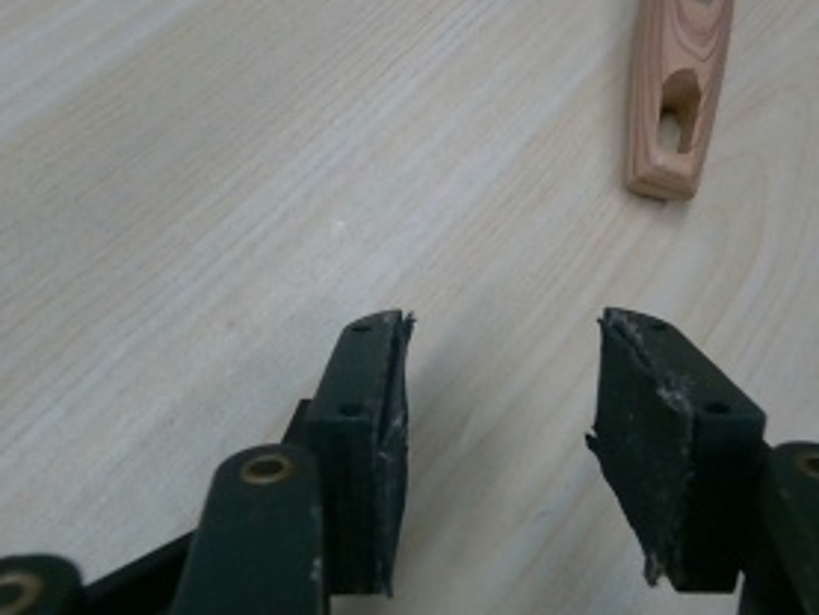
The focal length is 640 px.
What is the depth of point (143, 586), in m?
0.064
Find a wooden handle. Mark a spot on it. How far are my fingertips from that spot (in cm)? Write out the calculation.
Where the fingertips would meet: at (507, 359), depth: about 11.4 cm
Wooden handle: at (657, 140), depth: about 15.2 cm
Ahead = object depth - fingertip depth = 15.2 - 11.4 = 3.8 cm
Right of the fingertips: about 3.9 cm
Down from the fingertips: about -4.9 cm
Total distance = sqrt(ahead^2 + right^2 + down^2) = sqrt(3.8^2 + 3.9^2 + (-4.9)^2) = 7.3 cm
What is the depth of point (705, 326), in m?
0.148
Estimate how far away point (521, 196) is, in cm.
15.0
